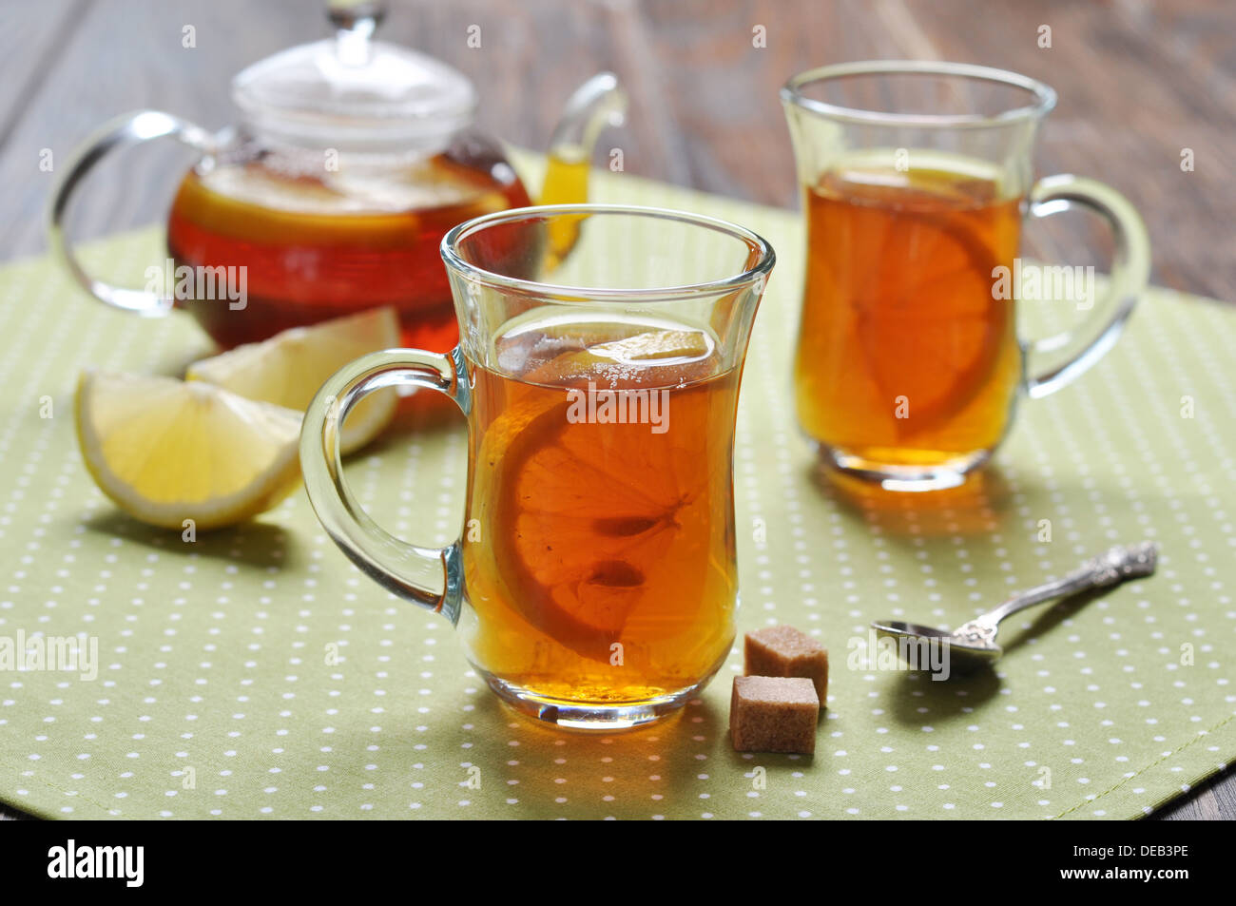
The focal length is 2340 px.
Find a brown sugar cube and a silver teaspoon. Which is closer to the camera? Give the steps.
Brown sugar cube: at (774, 715), depth ≈ 47.6 cm
Silver teaspoon: at (985, 626), depth ≈ 52.4 cm
Comparison: 47.6 < 52.4
Answer: brown sugar cube
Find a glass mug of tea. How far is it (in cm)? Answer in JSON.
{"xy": [575, 457], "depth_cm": 46.8}
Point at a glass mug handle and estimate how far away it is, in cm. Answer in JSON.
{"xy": [340, 502], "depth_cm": 48.8}
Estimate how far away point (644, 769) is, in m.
0.472
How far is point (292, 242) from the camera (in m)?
0.635
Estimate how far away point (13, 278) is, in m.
0.726
